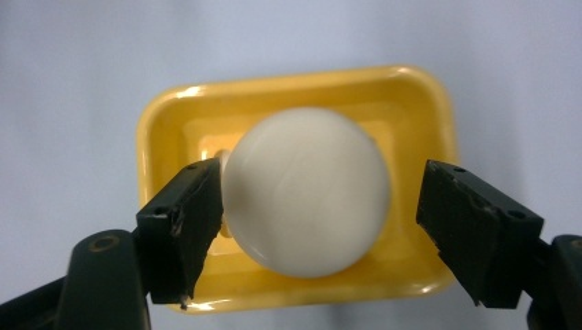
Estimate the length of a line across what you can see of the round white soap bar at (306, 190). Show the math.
True span ~ 6.3 cm
Edge pixels: (306, 109), (306, 277)
Span in the image = 277 - 109 = 168 px
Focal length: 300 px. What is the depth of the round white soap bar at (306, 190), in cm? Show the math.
Depth = focal length * true span / span in the image = 300 * 6.3 / 168 = 11.2 cm
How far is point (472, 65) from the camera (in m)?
0.157
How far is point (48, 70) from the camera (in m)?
0.163
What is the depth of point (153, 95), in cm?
16.1
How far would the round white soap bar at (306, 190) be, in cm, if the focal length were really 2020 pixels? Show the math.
Depth = focal length * true span / span in the image = 2020 * 6.3 / 168 = 75.8 cm
